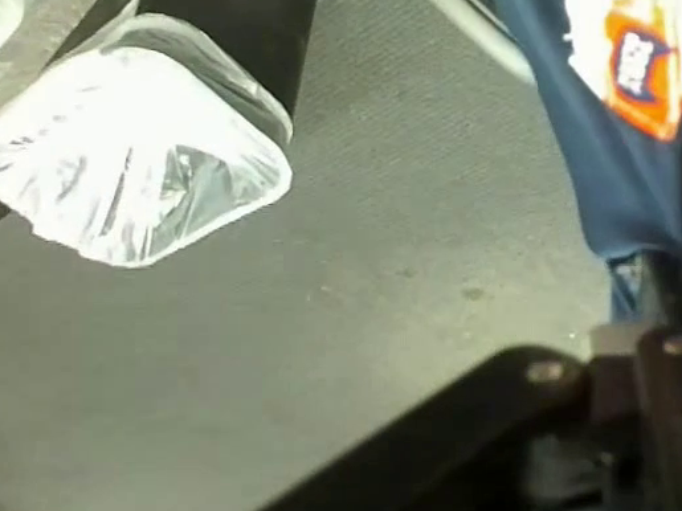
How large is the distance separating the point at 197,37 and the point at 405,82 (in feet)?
2.408

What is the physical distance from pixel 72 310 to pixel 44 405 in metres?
0.583

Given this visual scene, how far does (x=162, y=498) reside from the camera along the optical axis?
366.0 centimetres

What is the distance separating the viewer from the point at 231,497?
11.720 feet

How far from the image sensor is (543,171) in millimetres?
2050

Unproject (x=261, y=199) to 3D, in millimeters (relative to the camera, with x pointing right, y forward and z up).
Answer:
(-105, 1377, 79)

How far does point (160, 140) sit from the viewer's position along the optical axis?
1466mm

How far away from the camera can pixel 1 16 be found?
130.4cm

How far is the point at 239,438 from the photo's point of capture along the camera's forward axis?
3.233m

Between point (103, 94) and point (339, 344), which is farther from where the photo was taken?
point (339, 344)

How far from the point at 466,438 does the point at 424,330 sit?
2.502 meters

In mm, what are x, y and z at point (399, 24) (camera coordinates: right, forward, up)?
(109, 1823, 437)

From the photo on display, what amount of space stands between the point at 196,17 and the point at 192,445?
222.2 centimetres

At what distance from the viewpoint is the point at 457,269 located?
2.371m

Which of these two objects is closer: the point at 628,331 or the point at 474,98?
the point at 628,331

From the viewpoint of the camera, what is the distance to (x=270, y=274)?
8.286 feet

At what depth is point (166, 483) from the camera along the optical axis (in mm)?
3576

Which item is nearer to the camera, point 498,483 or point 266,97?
point 498,483

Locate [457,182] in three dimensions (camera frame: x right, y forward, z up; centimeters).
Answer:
(25.6, 212.7, 16.1)

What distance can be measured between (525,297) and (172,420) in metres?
1.315

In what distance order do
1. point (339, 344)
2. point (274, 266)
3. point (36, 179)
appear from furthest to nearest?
point (339, 344) → point (274, 266) → point (36, 179)

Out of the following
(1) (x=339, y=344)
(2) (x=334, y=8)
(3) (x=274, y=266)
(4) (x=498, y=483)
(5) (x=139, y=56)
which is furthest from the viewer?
(1) (x=339, y=344)

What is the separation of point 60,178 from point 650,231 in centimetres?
142.7
